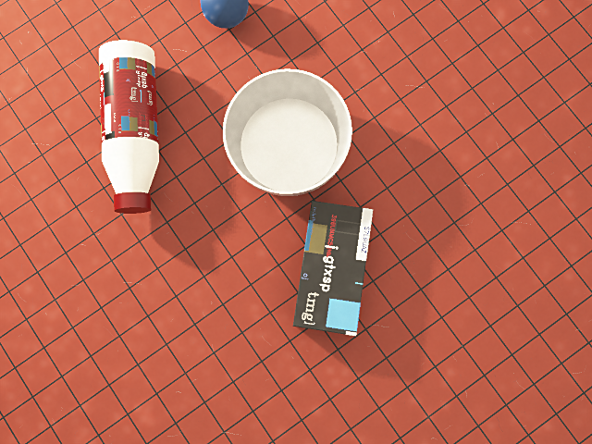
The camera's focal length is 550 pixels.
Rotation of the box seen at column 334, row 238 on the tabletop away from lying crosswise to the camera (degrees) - 81°
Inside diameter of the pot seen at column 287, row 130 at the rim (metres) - 0.101 m
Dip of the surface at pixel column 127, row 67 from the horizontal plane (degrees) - 16°
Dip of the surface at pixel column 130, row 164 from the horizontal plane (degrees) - 26°
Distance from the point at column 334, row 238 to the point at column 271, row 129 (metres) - 0.116 m
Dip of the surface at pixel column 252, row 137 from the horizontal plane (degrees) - 0°
